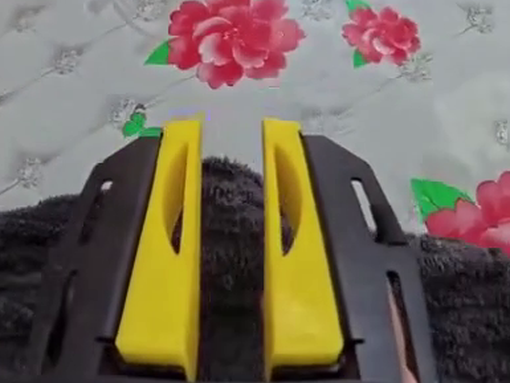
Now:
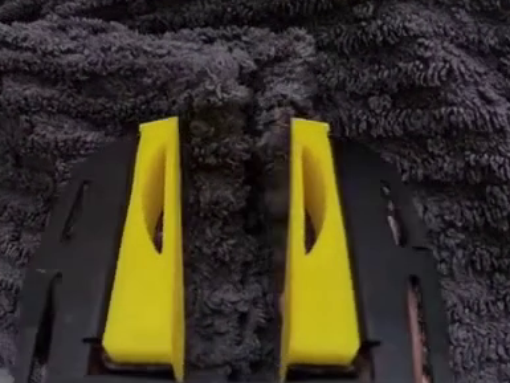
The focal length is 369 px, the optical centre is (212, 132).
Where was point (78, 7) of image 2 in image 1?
hidden
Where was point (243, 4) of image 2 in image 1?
out of view
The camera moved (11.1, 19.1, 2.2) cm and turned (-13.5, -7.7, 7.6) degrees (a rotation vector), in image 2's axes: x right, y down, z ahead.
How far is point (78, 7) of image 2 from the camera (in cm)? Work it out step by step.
In image 1: hidden, so can't triangulate
Depth by eye: about 25.7 cm
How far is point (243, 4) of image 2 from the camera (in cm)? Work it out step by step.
In image 1: out of view, so can't triangulate
Depth by eye: about 22.4 cm
